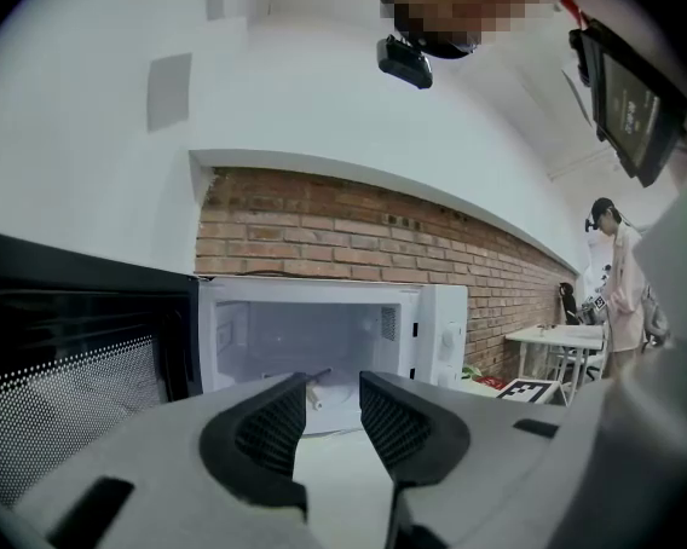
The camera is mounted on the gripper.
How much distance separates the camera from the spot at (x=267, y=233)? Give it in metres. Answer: Estimated at 0.594 metres.
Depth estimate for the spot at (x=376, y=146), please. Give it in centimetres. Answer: It's roughly 59.0 centimetres from the lens.
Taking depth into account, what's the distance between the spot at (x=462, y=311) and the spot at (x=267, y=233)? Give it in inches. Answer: ~23.5 inches
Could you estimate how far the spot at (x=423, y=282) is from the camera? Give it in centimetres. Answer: It's roughly 77.2 centimetres from the lens.
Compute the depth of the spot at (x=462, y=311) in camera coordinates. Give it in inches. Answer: 11.1 inches.
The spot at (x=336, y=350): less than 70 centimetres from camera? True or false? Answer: True
